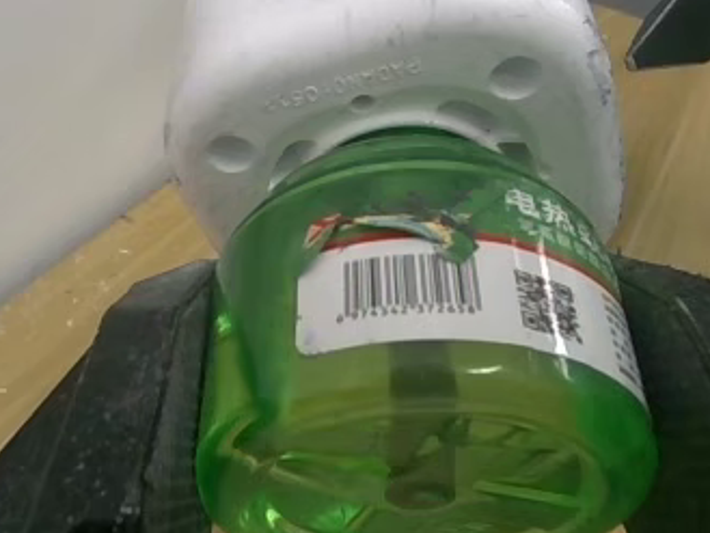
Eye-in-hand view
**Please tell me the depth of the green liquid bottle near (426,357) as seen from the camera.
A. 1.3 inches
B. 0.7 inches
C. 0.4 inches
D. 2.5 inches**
D. 2.5 inches

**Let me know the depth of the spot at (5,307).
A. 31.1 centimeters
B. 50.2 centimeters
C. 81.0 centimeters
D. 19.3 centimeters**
A. 31.1 centimeters

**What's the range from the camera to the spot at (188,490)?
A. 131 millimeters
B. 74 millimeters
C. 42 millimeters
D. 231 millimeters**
B. 74 millimeters

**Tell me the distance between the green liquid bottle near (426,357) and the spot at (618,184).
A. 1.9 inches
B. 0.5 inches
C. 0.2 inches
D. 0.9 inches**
A. 1.9 inches

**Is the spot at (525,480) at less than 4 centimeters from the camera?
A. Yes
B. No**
B. No

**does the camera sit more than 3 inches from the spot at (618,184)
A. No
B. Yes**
B. Yes

